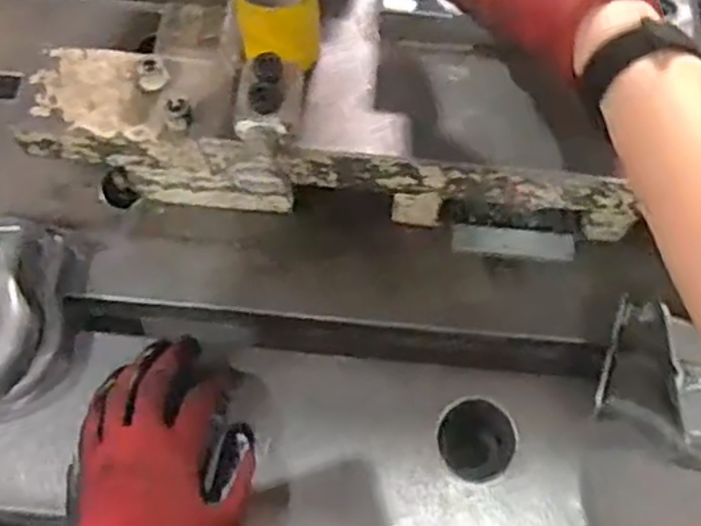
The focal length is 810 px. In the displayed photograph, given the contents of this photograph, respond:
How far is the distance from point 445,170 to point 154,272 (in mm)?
227

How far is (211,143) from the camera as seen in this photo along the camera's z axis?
1.677ft

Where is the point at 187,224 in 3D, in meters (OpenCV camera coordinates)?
(-0.120, -0.029, 0.603)

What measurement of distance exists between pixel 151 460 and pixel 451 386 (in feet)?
0.67

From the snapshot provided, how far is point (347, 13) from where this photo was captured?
54.0 centimetres

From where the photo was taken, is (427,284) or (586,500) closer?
(586,500)

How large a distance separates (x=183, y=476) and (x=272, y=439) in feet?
0.26

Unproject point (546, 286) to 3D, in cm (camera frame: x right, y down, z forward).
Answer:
(14.0, 1.6, 57.1)

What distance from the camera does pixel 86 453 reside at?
493 mm

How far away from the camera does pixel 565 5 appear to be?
0.42 meters

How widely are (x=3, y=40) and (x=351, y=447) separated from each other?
0.43 metres

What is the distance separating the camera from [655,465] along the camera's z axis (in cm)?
52.5

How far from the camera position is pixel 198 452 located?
0.48 metres

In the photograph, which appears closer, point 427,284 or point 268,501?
point 268,501

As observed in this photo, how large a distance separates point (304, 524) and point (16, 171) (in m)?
0.32

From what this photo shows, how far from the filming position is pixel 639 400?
533 mm

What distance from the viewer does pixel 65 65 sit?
0.54 m

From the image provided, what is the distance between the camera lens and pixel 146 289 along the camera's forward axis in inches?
22.98

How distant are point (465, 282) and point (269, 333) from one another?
0.14 metres

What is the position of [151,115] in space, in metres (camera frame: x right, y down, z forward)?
(-0.126, -0.095, 0.518)
